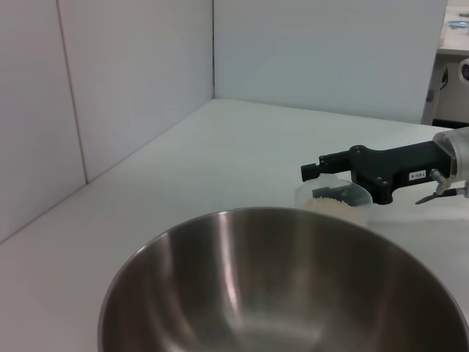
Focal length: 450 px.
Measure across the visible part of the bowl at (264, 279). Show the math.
True size: about 21.7 cm
Edge pixels: (113, 280), (437, 280)
Apparent size = 437 - 113 = 324 px
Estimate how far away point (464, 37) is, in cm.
159.6
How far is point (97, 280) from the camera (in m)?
0.432
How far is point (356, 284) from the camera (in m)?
0.358
